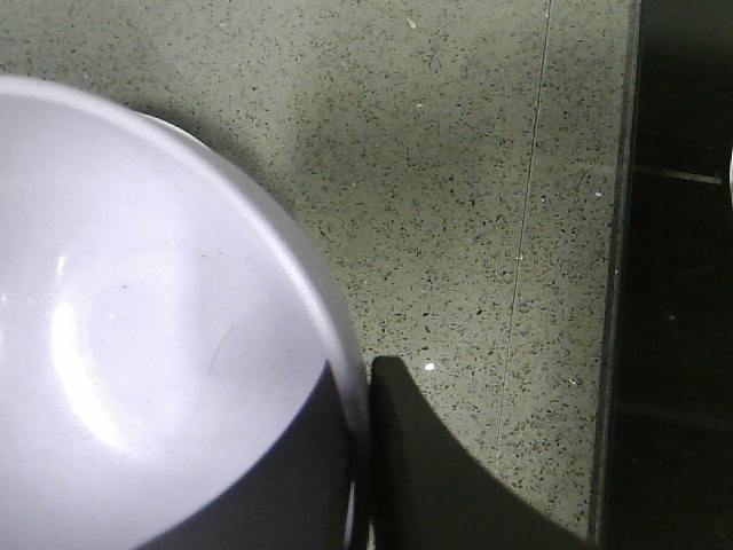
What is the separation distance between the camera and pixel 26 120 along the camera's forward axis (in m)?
0.124

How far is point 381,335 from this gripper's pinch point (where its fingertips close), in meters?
0.221

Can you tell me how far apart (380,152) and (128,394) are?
0.249m

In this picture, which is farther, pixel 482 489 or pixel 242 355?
pixel 242 355

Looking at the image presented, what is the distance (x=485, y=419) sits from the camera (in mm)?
327

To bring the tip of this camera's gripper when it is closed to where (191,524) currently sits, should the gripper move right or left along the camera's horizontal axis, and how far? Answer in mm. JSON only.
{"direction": "left", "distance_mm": 19}

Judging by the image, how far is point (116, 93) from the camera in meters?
0.389

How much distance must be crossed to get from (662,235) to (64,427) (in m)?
0.327

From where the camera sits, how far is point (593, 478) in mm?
316

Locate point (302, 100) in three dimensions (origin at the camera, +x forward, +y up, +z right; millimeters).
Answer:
(384, 106, -43)

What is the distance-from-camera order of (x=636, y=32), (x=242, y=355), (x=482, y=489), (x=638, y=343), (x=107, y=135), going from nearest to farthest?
(x=482, y=489), (x=107, y=135), (x=242, y=355), (x=638, y=343), (x=636, y=32)

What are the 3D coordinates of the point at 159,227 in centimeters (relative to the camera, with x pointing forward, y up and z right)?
(14.7, 0.7, -5.3)

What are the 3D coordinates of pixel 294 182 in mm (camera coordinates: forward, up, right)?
(368, 48, -46)

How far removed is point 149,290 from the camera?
6.12 inches

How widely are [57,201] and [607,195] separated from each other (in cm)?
31.6

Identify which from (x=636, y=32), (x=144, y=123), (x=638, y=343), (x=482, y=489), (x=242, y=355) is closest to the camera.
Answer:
(x=482, y=489)

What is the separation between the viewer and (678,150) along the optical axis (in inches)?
14.11

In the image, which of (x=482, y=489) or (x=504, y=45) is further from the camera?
(x=504, y=45)

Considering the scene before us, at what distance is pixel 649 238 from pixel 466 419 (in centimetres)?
15.5

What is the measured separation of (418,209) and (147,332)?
0.229 m

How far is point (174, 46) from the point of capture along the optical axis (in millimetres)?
398

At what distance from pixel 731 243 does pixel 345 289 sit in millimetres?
232

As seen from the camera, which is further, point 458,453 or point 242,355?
point 242,355

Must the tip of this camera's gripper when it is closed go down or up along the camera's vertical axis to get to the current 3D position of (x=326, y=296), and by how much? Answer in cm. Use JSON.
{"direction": "up", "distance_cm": 2.3}

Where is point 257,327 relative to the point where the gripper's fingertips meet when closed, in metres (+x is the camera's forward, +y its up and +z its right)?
(0.026, 0.012, -0.028)

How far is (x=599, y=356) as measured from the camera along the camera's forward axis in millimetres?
334

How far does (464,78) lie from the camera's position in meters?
0.384
